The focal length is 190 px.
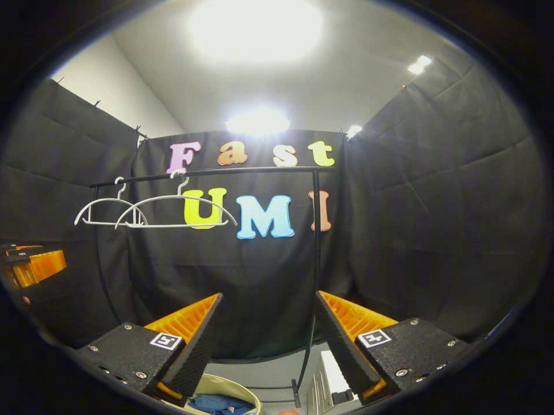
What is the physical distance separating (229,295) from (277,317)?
1.173 feet

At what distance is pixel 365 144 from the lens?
1.146 meters

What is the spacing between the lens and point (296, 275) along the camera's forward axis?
103.9cm

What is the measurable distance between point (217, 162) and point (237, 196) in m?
0.340

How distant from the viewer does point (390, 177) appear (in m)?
0.871

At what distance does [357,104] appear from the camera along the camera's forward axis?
2.098 metres

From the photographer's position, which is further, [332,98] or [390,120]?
[332,98]

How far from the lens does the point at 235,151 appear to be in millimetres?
1268

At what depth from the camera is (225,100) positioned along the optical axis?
2.001 metres

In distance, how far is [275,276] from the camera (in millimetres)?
994

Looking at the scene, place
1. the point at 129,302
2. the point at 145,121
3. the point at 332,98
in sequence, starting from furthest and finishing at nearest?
the point at 332,98 > the point at 145,121 > the point at 129,302

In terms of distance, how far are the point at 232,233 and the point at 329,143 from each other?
1096 mm

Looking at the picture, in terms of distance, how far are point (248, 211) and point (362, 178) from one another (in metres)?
0.796

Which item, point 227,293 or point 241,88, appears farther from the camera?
point 241,88

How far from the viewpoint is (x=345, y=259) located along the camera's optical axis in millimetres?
1112

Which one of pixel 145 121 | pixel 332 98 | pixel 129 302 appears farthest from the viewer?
pixel 332 98

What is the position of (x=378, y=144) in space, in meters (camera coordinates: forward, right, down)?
(0.990, 0.649, -0.459)

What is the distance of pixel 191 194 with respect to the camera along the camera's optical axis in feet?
3.621

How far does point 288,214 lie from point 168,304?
0.970 metres

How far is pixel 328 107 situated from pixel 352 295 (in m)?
2.639

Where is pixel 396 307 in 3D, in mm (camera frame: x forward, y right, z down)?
(626, 590, 542)

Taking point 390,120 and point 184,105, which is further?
point 184,105

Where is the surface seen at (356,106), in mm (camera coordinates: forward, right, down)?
(2154, 1179, -1679)
